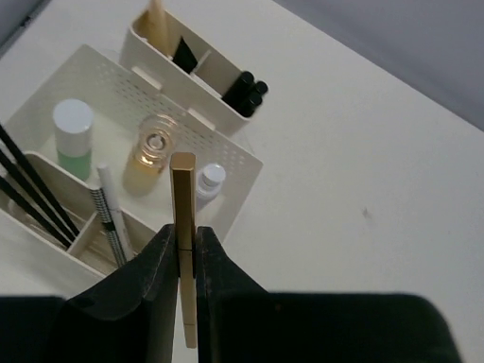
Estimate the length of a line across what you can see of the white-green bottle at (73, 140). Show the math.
True size ~ 2.7 cm
Edge pixels: (55, 140), (91, 140)
Apparent size = 91 - 55 = 36 px
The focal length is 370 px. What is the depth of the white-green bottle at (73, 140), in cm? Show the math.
Depth = focal length * true size / apparent size = 370 * 2.7 / 36 = 27.8 cm
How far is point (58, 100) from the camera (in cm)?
34.4
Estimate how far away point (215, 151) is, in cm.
36.2
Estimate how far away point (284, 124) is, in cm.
49.0
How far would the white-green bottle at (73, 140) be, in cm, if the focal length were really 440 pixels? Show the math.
Depth = focal length * true size / apparent size = 440 * 2.7 / 36 = 33.0 cm
